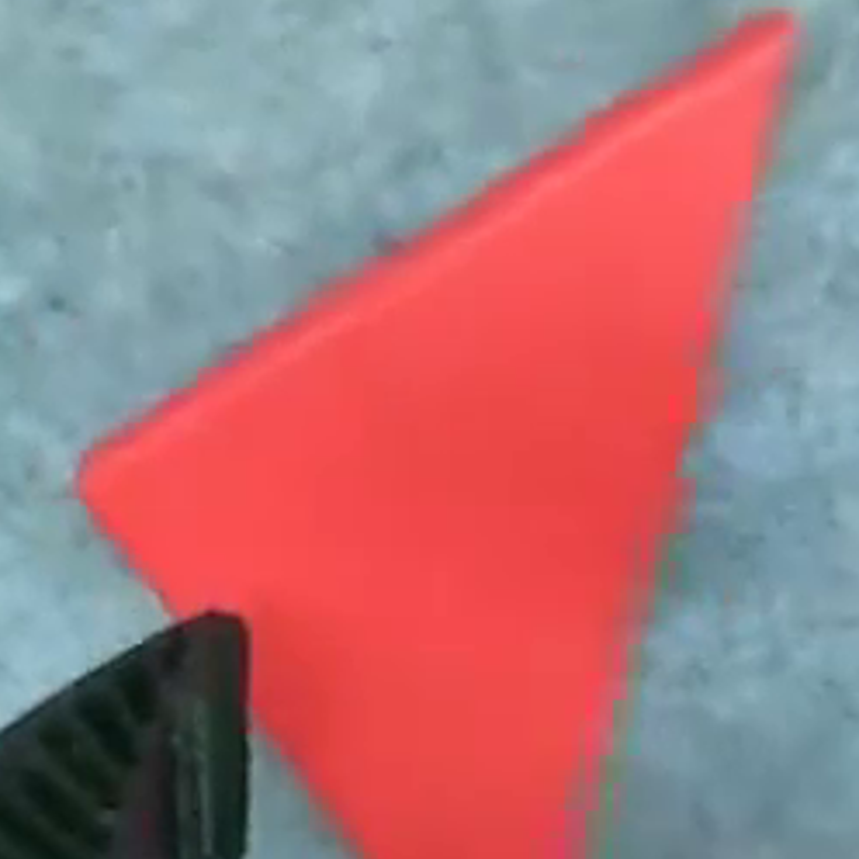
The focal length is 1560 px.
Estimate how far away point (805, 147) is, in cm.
12.7
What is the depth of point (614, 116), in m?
0.125
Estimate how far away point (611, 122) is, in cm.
12.5
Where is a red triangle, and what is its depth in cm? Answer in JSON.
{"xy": [427, 490], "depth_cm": 13.4}
